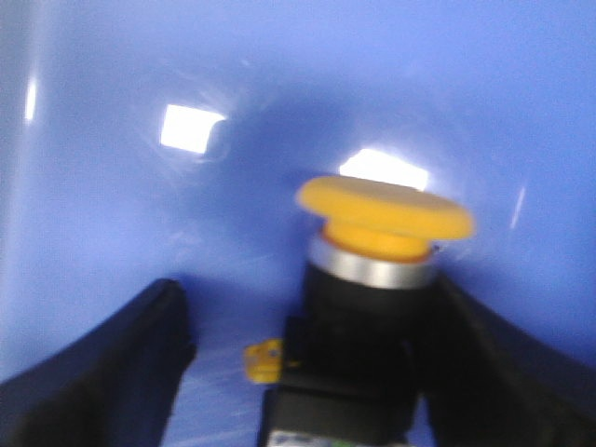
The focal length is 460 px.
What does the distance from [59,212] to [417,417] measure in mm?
110

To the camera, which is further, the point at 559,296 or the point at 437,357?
the point at 559,296

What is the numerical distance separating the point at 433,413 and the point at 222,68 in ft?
0.32

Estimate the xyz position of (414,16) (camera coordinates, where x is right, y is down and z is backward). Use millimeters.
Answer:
(30, -48, -118)

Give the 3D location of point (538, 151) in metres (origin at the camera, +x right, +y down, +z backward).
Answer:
(0.064, -0.014, -0.122)

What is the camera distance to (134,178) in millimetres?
121

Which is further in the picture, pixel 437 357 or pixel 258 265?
pixel 258 265

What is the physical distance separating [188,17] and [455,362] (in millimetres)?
103

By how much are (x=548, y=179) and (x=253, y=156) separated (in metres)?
0.08

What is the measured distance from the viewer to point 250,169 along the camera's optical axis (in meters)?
0.12

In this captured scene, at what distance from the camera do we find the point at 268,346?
11.3 cm

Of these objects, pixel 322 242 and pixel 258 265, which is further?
pixel 258 265

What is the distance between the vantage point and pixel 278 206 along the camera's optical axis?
122 mm

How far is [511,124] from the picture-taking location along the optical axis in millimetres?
122

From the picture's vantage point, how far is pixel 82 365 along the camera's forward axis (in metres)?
0.07

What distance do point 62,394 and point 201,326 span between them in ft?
0.20

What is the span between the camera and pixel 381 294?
0.10m

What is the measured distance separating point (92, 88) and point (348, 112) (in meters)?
0.07

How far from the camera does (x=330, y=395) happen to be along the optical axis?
0.10m

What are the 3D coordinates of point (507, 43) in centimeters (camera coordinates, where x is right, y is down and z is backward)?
(5.4, -4.1, -11.9)

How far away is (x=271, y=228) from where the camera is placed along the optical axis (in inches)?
4.84
